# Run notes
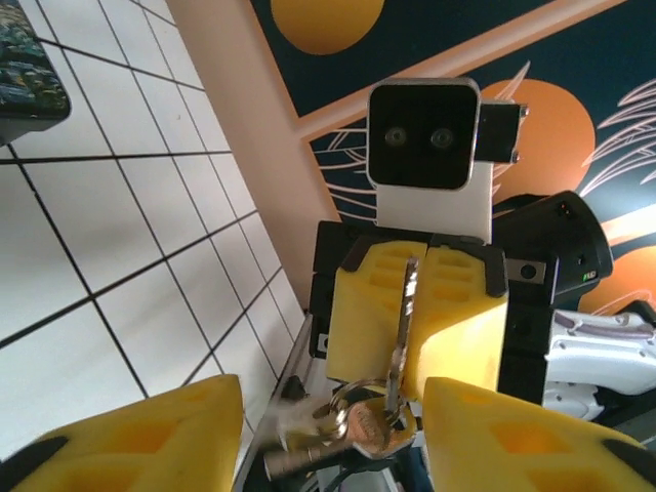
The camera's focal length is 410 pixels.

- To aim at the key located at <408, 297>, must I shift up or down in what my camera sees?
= up
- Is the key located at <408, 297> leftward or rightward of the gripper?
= right
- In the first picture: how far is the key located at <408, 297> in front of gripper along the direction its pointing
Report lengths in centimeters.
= 2.2
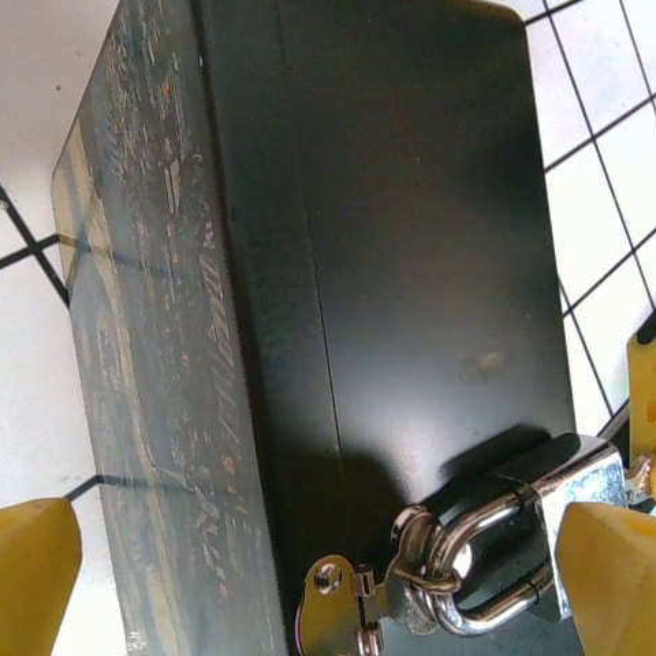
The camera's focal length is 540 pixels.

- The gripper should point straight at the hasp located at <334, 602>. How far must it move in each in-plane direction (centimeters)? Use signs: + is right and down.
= 0.3, 0.9
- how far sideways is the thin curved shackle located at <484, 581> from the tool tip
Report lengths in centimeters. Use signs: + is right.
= 3.1
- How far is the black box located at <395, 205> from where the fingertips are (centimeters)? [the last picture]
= 5.9
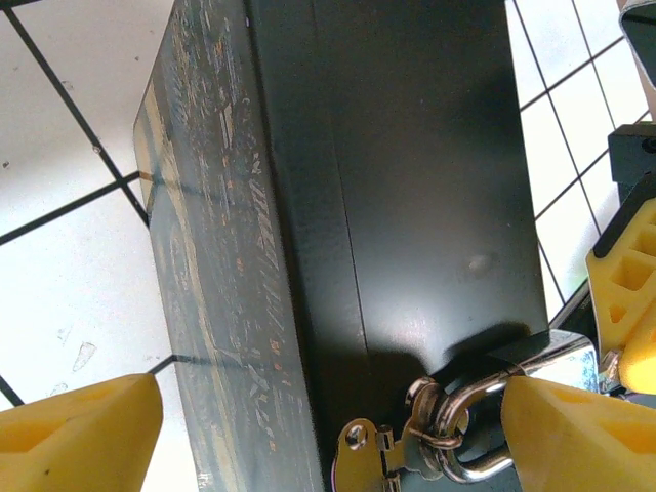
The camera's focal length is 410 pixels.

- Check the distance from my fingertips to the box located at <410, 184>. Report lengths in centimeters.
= 5.2
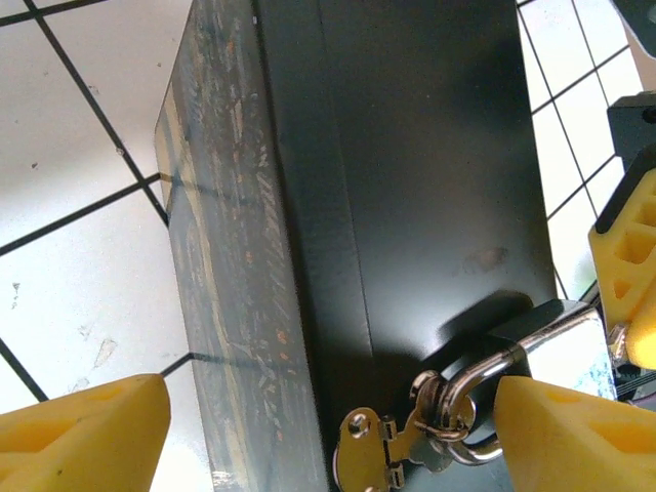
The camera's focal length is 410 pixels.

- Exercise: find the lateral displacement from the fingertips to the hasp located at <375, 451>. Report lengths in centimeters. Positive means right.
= 0.9
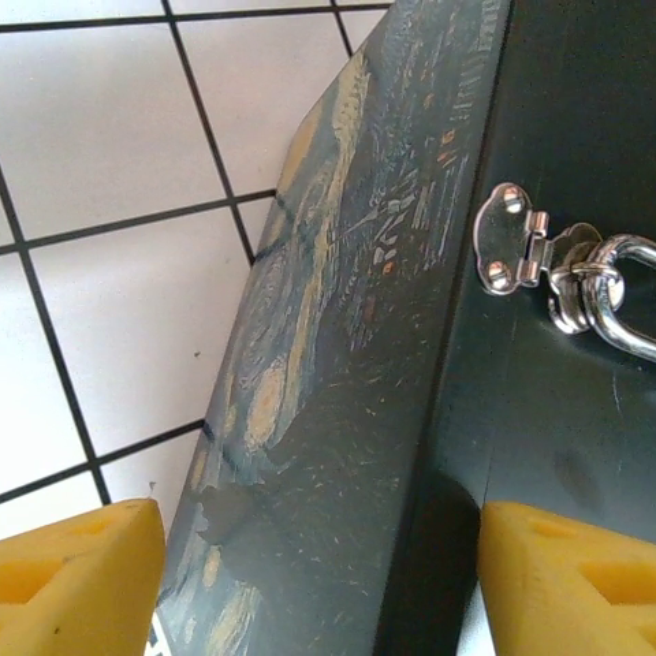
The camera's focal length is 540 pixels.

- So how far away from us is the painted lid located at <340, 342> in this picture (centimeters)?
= 13.6
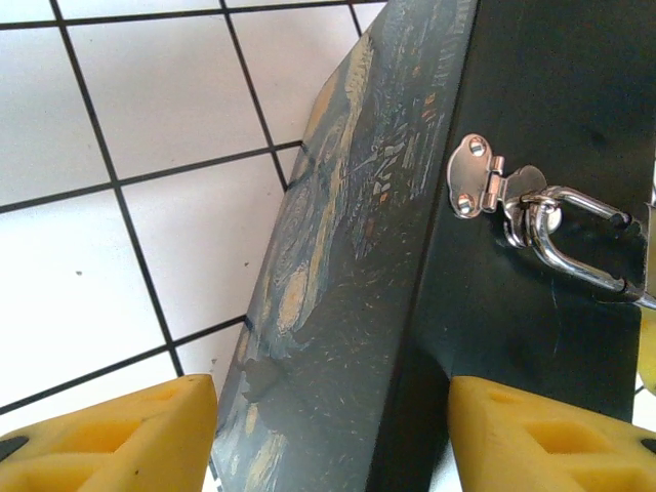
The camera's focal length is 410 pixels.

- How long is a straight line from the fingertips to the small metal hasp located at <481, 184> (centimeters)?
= 6.5
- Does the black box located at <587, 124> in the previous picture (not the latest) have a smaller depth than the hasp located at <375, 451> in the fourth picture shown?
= no
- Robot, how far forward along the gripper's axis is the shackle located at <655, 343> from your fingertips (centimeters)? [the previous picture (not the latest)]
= 2.9
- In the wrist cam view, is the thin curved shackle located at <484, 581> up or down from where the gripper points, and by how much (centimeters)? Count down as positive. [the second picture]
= 1.4
